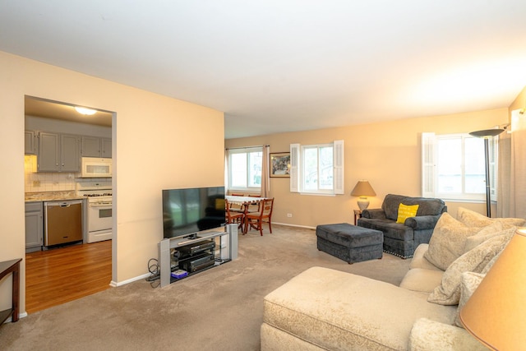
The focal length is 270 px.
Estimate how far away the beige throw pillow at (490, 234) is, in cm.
199.9
